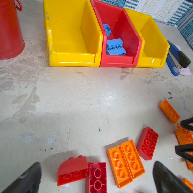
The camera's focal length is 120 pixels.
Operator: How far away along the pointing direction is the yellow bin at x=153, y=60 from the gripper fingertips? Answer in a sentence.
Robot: The forward offset of the yellow bin at x=153, y=60 from the gripper's fingertips along the approach axis is 318 millimetres.
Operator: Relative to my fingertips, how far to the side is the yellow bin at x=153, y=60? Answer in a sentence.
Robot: Lining my fingers up with the yellow bin at x=153, y=60 takes a sideways move of 183 millimetres right.
